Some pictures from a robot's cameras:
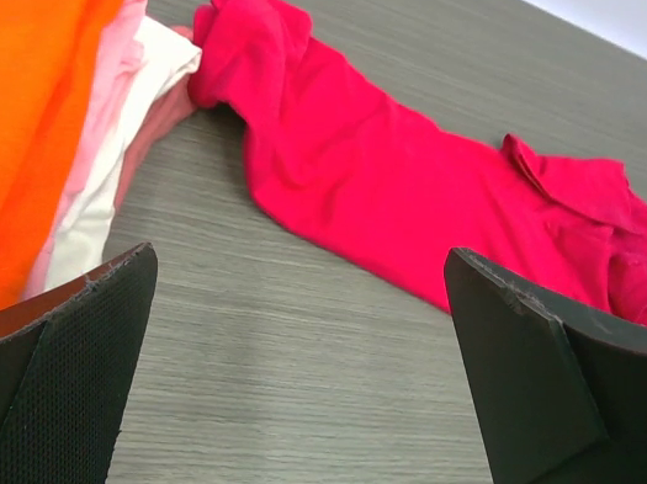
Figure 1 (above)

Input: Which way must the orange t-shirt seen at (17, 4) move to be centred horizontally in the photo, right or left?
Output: right
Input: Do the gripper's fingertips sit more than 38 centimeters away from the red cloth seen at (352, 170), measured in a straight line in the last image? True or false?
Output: false
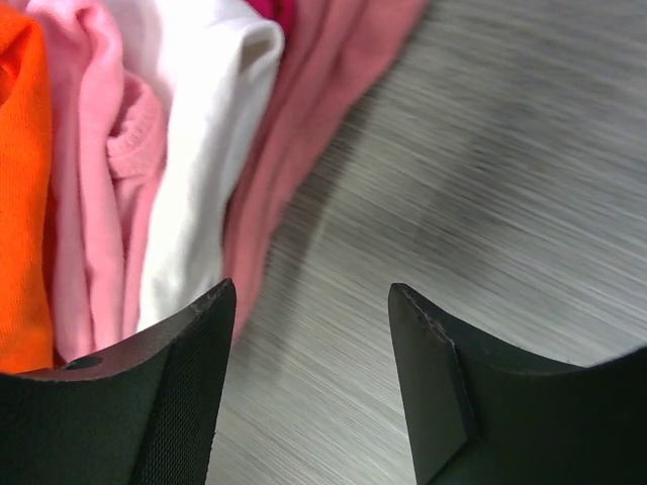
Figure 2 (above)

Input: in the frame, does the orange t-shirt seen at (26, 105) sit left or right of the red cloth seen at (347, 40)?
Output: left
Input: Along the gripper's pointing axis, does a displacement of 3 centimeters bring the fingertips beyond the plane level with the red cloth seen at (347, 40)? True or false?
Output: false
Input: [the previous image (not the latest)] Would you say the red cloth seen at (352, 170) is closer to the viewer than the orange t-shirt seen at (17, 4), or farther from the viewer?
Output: farther
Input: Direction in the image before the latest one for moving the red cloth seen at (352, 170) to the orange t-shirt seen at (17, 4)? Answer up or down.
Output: up
